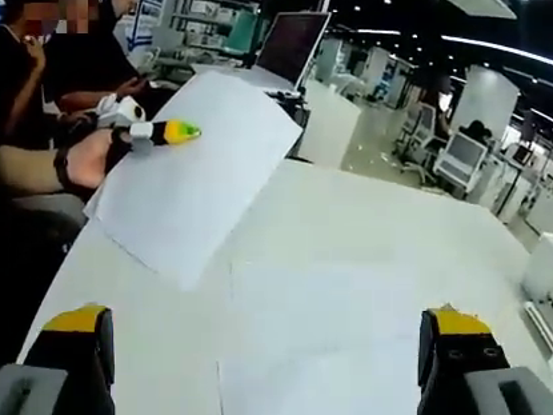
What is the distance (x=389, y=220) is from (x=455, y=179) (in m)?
2.632

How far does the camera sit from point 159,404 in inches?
6.92

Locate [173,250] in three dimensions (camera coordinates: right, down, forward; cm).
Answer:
(-11.7, 5.0, 30.6)

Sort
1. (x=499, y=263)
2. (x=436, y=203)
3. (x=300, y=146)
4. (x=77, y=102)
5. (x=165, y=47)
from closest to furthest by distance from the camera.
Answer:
(x=499, y=263) → (x=436, y=203) → (x=77, y=102) → (x=300, y=146) → (x=165, y=47)

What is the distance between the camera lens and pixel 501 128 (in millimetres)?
4624

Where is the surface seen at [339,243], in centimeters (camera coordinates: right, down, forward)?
(10.1, 5.9, 44.6)

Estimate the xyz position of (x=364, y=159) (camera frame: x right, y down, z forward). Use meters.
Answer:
(1.158, -0.616, 3.524)

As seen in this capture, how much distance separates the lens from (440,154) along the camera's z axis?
2650 mm

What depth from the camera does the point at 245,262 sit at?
35.3 cm

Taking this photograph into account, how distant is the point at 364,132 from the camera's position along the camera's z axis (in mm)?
4784

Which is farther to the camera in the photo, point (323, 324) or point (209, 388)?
point (323, 324)

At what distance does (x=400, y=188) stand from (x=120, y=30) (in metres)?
3.119

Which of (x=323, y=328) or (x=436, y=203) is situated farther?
(x=436, y=203)

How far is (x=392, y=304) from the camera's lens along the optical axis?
354 millimetres

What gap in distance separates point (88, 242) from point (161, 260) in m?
0.102

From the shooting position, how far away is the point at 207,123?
0.369m

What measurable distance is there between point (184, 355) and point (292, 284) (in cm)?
16.3

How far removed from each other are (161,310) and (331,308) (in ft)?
0.643

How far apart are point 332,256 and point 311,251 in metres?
0.034

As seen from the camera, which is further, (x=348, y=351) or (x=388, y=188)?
(x=388, y=188)

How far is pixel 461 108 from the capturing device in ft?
17.232

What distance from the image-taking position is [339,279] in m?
0.375

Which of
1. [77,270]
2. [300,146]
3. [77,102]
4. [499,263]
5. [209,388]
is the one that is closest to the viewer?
[209,388]
